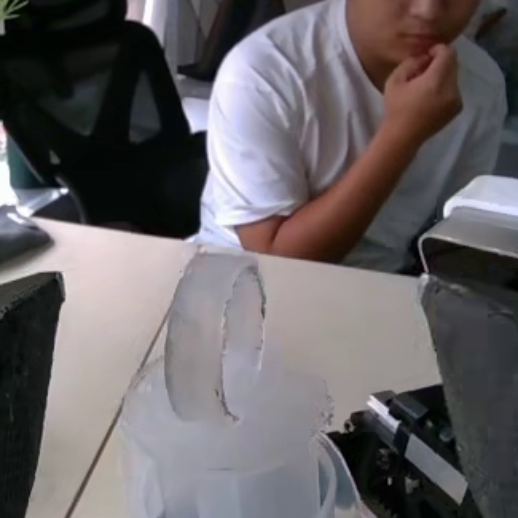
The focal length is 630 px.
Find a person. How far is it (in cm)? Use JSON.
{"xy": [373, 120], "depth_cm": 84.5}
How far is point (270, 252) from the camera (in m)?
0.871
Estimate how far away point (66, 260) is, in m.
0.628
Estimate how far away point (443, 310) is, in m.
0.098
